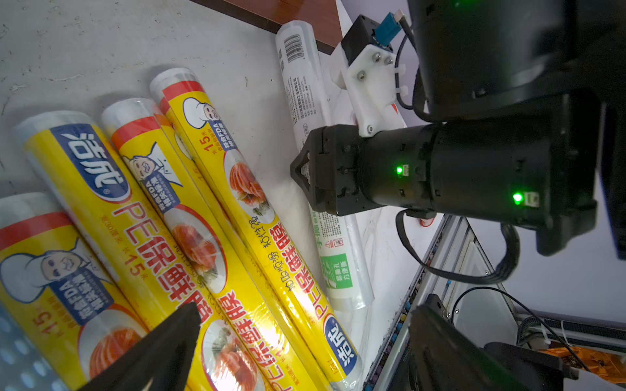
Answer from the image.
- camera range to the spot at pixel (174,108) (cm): 17.5
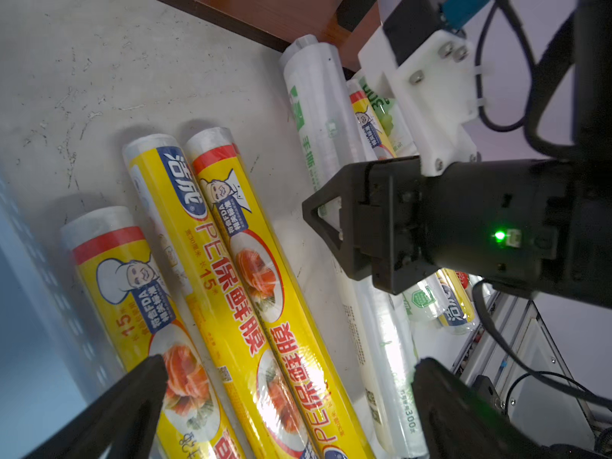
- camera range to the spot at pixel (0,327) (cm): 14.2
